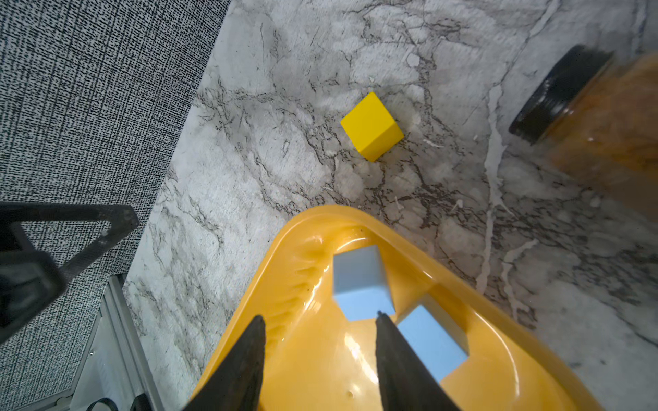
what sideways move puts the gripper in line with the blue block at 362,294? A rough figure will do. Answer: My estimate is 22 millimetres right.
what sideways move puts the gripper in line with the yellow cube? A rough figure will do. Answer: My estimate is 34 millimetres right.
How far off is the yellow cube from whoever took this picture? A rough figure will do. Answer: About 162 millimetres.
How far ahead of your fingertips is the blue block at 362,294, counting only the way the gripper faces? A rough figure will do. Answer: 31 millimetres ahead.
